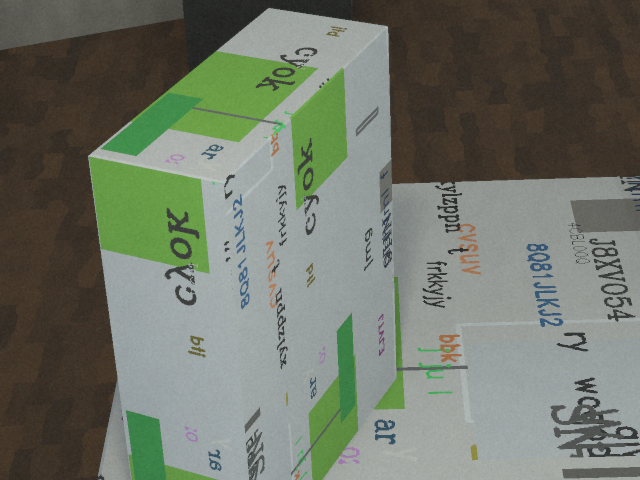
When you look at this picture and think about how far things are from the camera, which would you say is nearer, the point at 114,426 or the box @ 253,254?

the box @ 253,254

When you look at this picture and think about how far things are from the camera, which would you say is nearer, the point at 542,274 or the point at 295,287?

the point at 295,287

When you look at this picture and think about how far things are from the camera, which would you say is nearer, the point at 473,290 or the point at 271,471?

the point at 271,471

How far off is the point at 542,274 from the box @ 253,254? A rough figure will do.

32 centimetres

